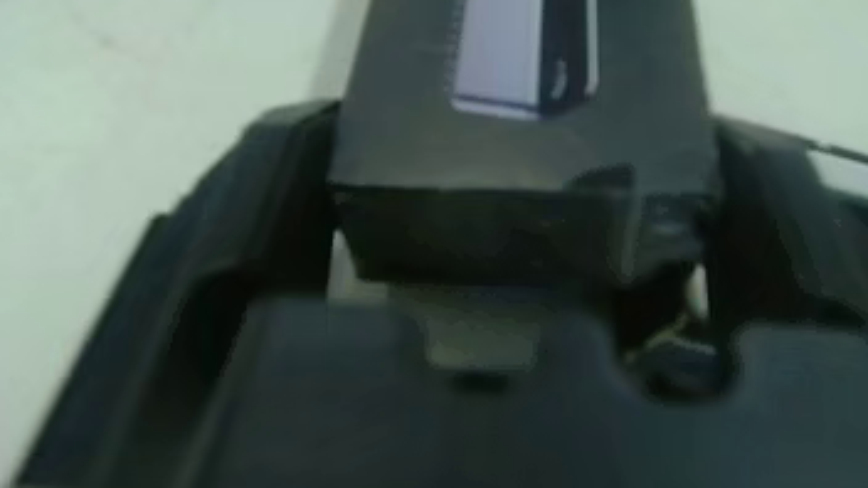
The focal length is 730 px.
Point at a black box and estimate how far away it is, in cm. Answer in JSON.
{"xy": [526, 136], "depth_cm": 9.7}
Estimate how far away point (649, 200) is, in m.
0.092
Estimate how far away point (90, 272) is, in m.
0.106
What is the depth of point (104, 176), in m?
0.115
